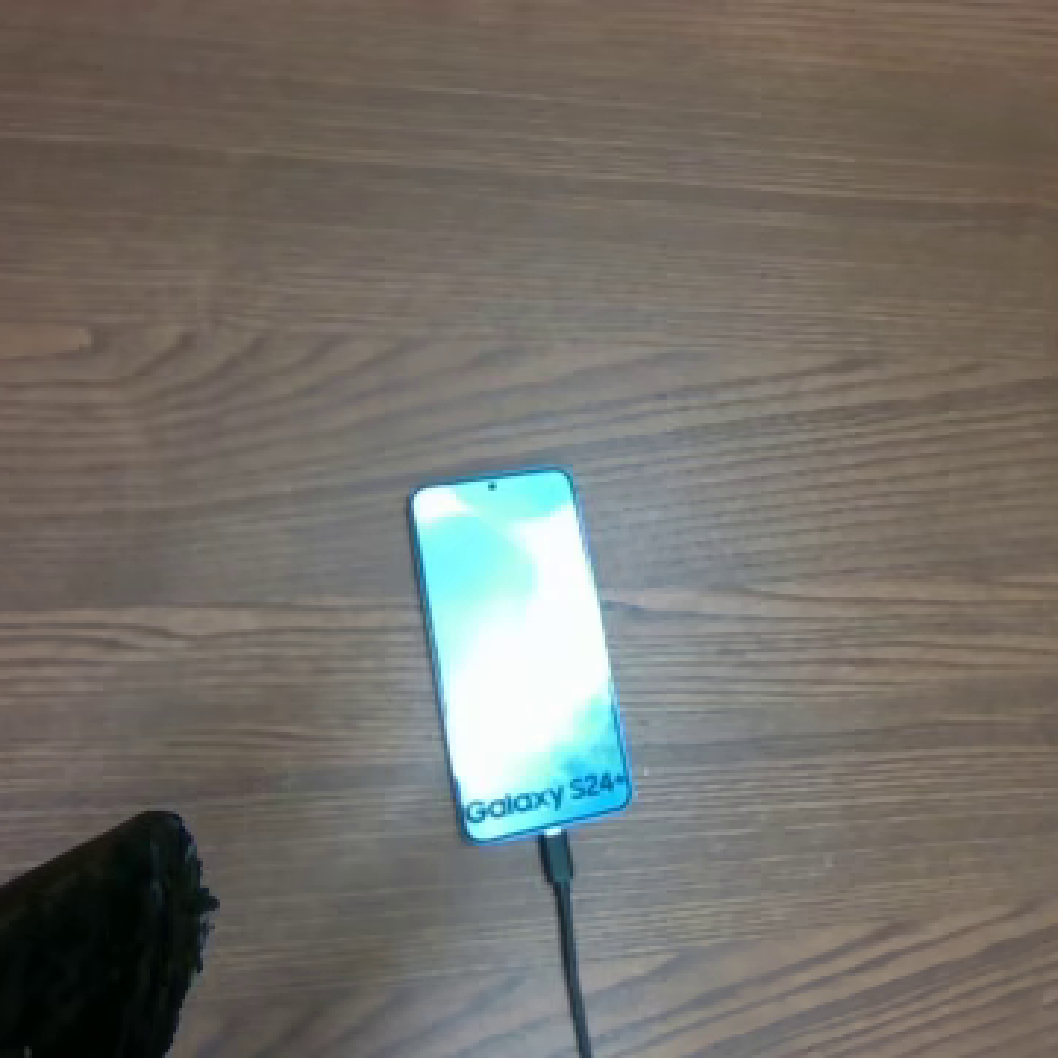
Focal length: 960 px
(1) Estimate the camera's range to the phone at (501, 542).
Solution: Depth: 42.9 cm.
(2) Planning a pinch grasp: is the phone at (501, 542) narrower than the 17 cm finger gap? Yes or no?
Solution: yes
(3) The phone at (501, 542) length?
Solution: Approximately 15.6 cm.
